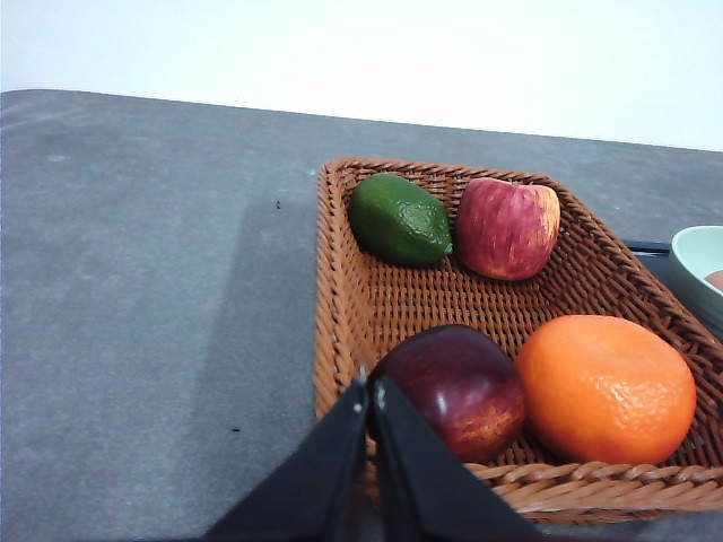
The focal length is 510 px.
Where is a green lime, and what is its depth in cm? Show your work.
Pixel: (398, 219)
Edge pixels: (352, 196), (451, 249)
Apparent size = √((451 - 352)² + (249 - 196)²) = 112 px
Actual size ≈ 8.0 cm
Depth = focal length × actual size / apparent size = 510 × 8.0 / 112 = 36.4 cm
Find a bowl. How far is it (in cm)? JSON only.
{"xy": [696, 247], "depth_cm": 37.8}
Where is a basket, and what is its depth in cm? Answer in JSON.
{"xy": [373, 302], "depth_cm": 33.6}
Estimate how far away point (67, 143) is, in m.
0.514
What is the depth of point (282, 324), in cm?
32.3
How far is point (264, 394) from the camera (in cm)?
27.3
